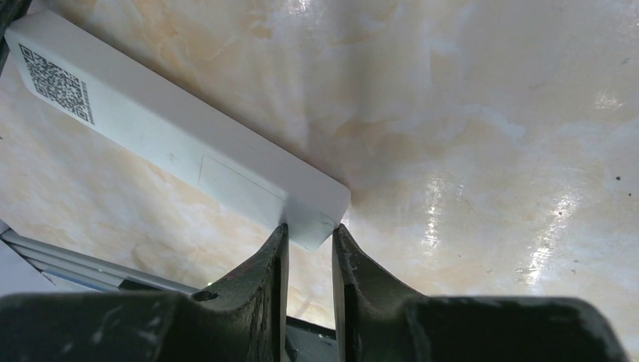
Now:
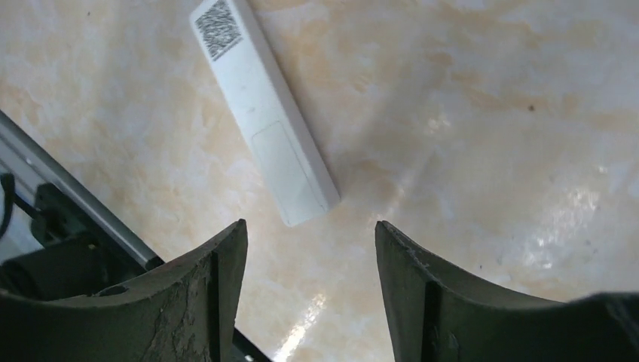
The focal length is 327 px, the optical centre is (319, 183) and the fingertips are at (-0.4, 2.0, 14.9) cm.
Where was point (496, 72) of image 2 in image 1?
out of view
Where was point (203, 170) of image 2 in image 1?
[202, 221]
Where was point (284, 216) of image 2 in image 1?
[299, 245]
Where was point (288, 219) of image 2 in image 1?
[305, 247]
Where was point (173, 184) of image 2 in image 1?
[194, 243]
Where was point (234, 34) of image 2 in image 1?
[74, 82]
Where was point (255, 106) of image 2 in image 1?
[170, 151]
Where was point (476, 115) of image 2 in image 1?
out of view
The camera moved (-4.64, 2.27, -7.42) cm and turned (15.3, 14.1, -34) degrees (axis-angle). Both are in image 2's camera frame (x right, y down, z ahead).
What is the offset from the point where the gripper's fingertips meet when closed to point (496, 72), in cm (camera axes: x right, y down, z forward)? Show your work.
Same point in image 1: out of view, so can't triangulate
Estimated depth ~ 16.2 cm
Right of the camera = (x - centre x) * depth / focal length = (496 - 319) * 16.2 / 327 = 8.8 cm
Down from the camera = (y - centre y) * depth / focal length = (72 - 183) * 16.2 / 327 = -5.5 cm
From the fingertips = (right, down, depth) - fingertips = (8.8, -5.5, 16.2) - (-0.4, 2.0, 14.9) = (9.2, -7.5, 1.3) cm
If I closed now, would that point be between the fingertips? no
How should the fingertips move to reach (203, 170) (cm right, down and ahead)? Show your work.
Same point in image 1: (202, 221)
Lens distortion: small
With the camera's turn undone = (202, 221) rotated by (-15.3, -14.1, 34) degrees = (68, 207)
Shift in x = 68 - 203 = -135 px
Pixels from centre = 68 - 319 = -251 px
Depth = (focal length * move right - pixels from centre * move ahead) / shift = (327 * (-4.64) - (-251) * (-7.42)) / (-135) = (-1517.28 - 1862.42) / (-135) = -3379.7 / (-135) = 25.0 cm
Right of the camera ~ -9.0 cm
Down from the camera ~ -0.9 cm
From the fingertips = (right, down, depth) - fingertips = (-9.0, -0.9, 25.0) - (-0.4, 2.0, 14.9) = (-8.6, -2.9, 10.1) cm
If I closed now, would that point be between the fingertips? no
